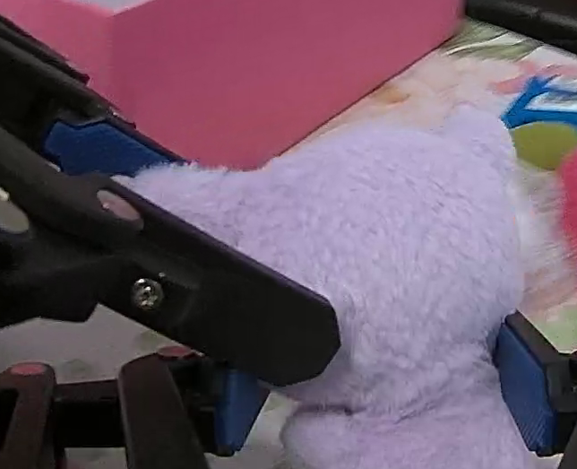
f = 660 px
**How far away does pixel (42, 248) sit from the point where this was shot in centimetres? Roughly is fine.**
8 centimetres

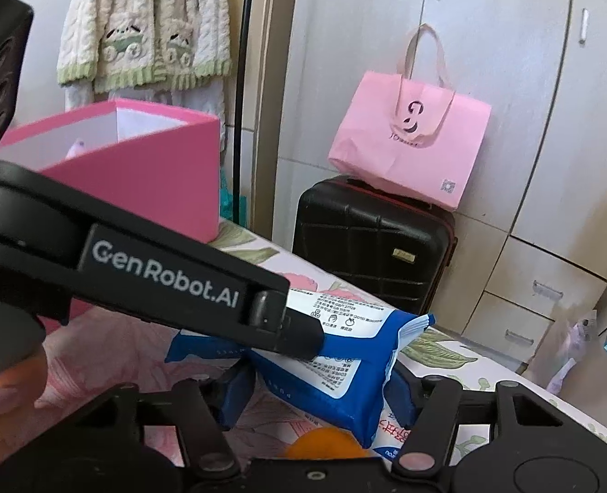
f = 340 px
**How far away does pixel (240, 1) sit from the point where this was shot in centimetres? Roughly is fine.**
93 centimetres

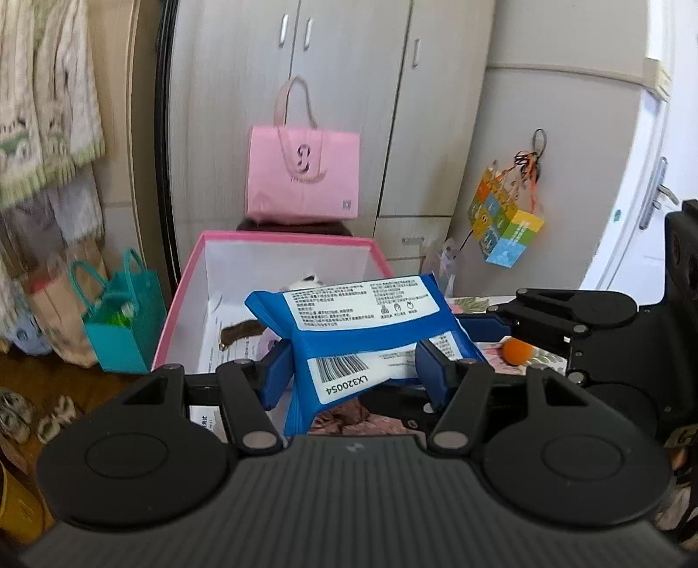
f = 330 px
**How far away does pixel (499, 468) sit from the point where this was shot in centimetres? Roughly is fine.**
5 centimetres

